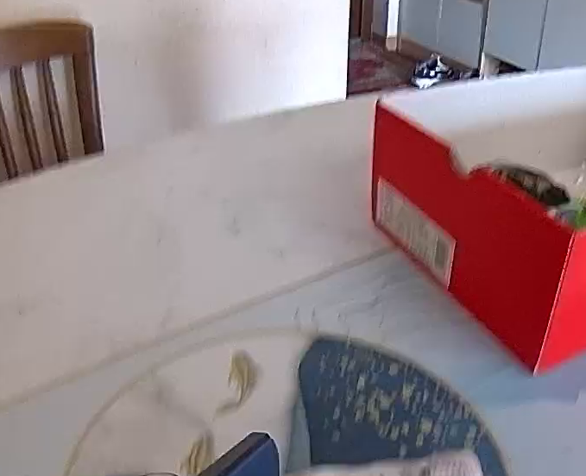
Where along the depth axis is the point at (366, 79), counting from the camera? Round it. Tell me briefly. Answer: I'd say 2.89 m.
Taking depth into account, what's the distance between the point at (500, 90) and the point at (108, 387)? Round it. Tell me briefly. Answer: approx 0.38 m
Between the point at (168, 436) and the point at (500, 90), what's closest to the camera? Tell me briefly. Answer: Going with the point at (168, 436).
Quick one: depth of the point at (488, 437)? Round it. Tell me briefly. Answer: It's about 0.34 m away.
